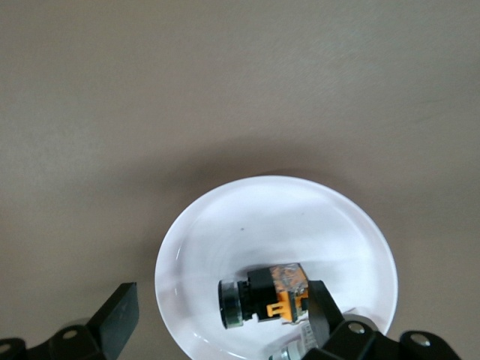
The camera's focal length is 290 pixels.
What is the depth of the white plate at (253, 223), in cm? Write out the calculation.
Actual span ≈ 18.3 cm
Edges: (156, 291), (385, 240)
Apparent span = √((385 - 156)² + (291 - 240)²) = 235 px
Depth = focal length × actual span / apparent span = 290 × 18.3 / 235 = 22.6 cm
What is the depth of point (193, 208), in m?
0.221
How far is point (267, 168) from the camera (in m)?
0.224
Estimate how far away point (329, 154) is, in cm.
21.6
